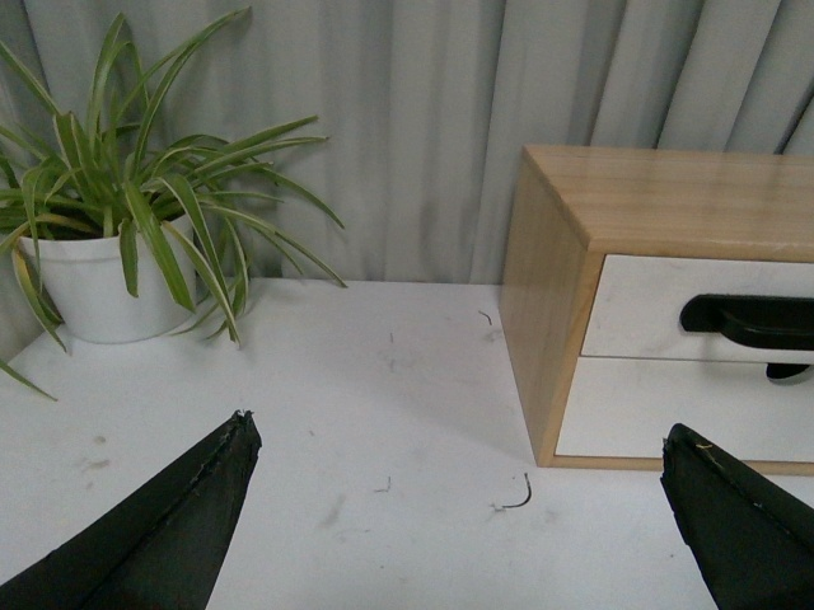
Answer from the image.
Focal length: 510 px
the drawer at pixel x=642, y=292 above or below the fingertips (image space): above
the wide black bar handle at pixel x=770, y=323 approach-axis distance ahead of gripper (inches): 7.9
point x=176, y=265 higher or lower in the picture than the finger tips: higher
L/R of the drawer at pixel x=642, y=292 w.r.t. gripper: right
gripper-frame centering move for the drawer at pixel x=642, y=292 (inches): 5.9 to the right, 3.5 down
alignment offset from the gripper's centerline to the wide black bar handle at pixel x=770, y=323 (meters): 0.228 to the right, 0.100 down
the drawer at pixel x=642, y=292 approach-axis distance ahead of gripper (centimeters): 22.2
